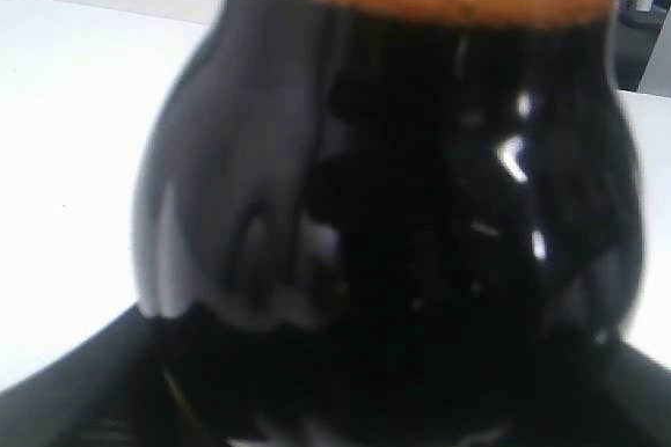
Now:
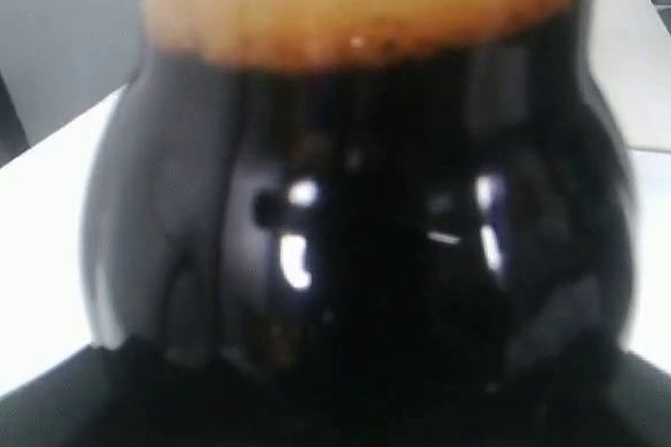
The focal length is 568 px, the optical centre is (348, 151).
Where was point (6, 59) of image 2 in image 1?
out of view
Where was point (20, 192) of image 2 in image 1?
out of view
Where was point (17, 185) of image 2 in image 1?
out of view
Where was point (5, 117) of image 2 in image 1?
out of view
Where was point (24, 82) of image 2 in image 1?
out of view
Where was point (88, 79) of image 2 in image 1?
out of view
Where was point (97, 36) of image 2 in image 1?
out of view
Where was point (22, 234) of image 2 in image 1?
out of view
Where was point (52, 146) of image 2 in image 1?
out of view
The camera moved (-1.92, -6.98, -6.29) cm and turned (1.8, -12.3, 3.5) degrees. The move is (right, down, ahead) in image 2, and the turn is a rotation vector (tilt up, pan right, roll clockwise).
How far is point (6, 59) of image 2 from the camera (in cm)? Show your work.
Match in image 1: out of view, so can't triangulate
Depth by eye ~ 100.6 cm
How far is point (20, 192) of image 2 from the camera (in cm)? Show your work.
Match in image 1: out of view, so can't triangulate
Depth by eye ~ 55.4 cm
